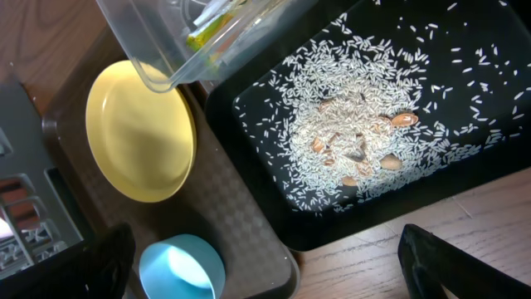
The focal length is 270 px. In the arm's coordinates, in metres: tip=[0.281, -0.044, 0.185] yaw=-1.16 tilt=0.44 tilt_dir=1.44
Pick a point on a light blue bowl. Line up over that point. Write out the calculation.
Light blue bowl: at (181, 264)
Where the gripper would land: (336, 147)
Error right in the picture ≈ -0.204 m
Error up in the picture ≈ -0.187 m
Picture right, in the arm's axes = (cos(yaw), sin(yaw)) = (cos(-1.16), sin(-1.16)) = (0.399, -0.917)
Picture up, in the arm's axes = (-sin(yaw), cos(yaw)) = (0.917, 0.399)
Move = error right * picture right + error up * picture up = -0.204 * (0.399, -0.917) + (-0.187) * (0.917, 0.399) = (-0.253, 0.112) m
Goal = tip + move = (0.281, -0.044) + (-0.253, 0.112) = (0.028, 0.068) m
Length of the move = sqrt((-0.253)^2 + 0.112^2) = 0.277 m
Lined up before the move (within 0.02 m)? 0.277 >= 0.02, so no
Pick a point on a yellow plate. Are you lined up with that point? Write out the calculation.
Yellow plate: at (141, 129)
Where the gripper would land: (336, 147)
Error right in the picture ≈ -0.258 m
Error up in the picture ≈ 0.003 m
Picture right, in the arm's axes = (cos(yaw), sin(yaw)) = (cos(-1.16), sin(-1.16)) = (0.399, -0.917)
Picture up, in the arm's axes = (-sin(yaw), cos(yaw)) = (0.917, 0.399)
Move = error right * picture right + error up * picture up = -0.258 * (0.399, -0.917) + 0.003 * (0.917, 0.399) = (-0.100, 0.238) m
Goal = tip + move = (0.281, -0.044) + (-0.100, 0.238) = (0.181, 0.194) m
Length of the move = sqrt((-0.100)^2 + 0.238^2) = 0.258 m
Lined up (within 0.02 m)? 0.258 >= 0.02, so no
